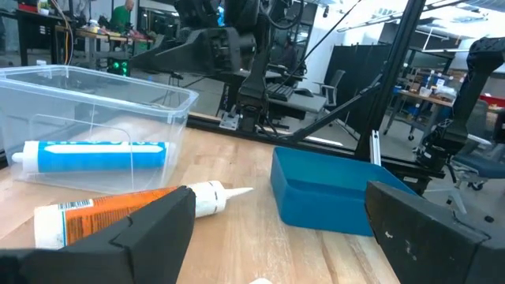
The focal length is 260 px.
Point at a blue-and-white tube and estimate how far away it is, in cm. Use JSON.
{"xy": [48, 156], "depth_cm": 34.1}
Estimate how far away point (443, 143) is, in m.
0.769
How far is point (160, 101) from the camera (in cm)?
51.4
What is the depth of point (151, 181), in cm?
38.1
